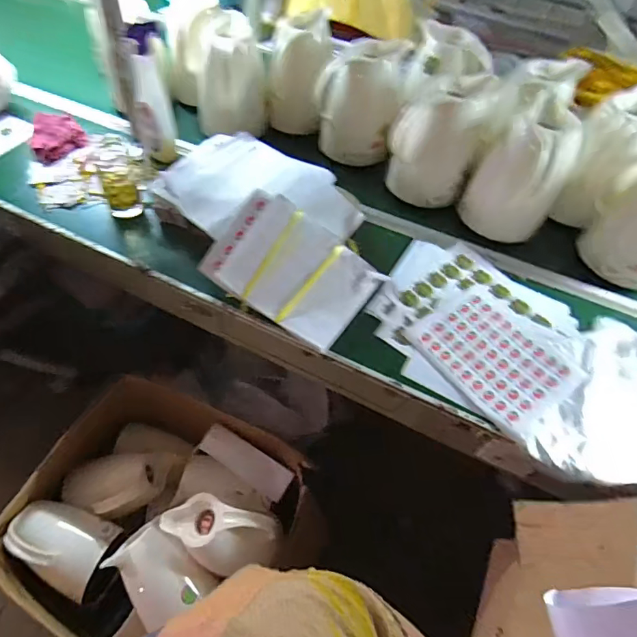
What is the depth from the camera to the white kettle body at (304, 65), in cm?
110.6
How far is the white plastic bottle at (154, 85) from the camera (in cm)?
96.8
